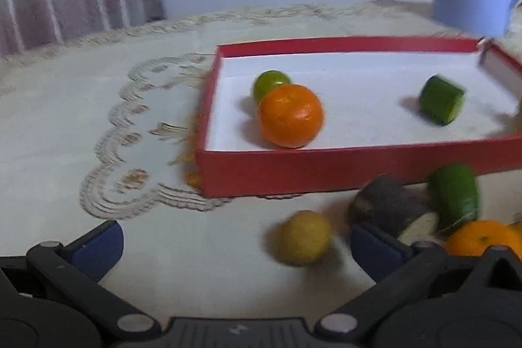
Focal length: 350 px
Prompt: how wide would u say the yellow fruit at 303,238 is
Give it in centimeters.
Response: It's about 2.4 cm across.

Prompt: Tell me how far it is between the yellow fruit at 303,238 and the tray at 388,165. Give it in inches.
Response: Estimated: 2.9 in.

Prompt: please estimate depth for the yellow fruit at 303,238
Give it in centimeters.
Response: 15.1 cm or so.

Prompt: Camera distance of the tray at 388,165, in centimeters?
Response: I'd say 18.6 cm.

